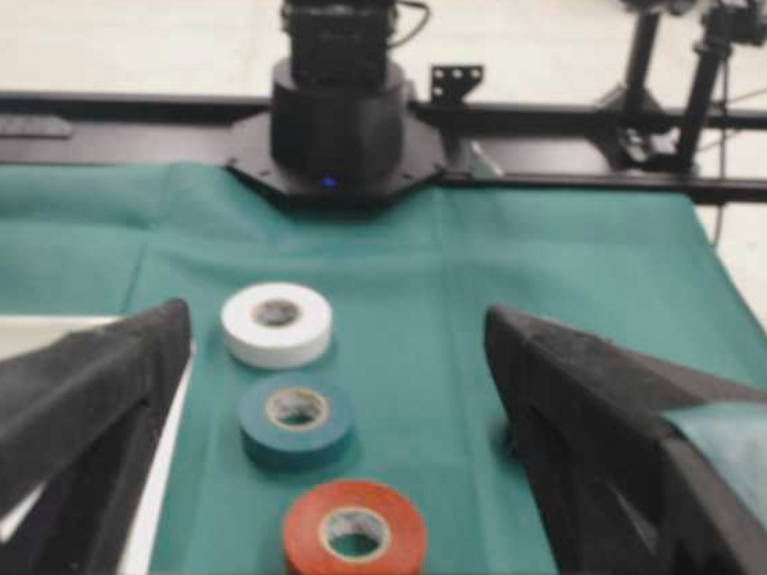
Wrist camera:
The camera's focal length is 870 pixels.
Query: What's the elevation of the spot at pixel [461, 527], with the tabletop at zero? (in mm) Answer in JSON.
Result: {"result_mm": 0}
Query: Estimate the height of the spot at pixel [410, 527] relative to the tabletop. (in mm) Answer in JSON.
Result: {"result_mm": 19}
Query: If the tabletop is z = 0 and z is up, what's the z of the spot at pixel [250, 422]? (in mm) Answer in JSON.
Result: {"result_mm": 18}
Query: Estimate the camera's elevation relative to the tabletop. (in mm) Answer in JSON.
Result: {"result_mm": 379}
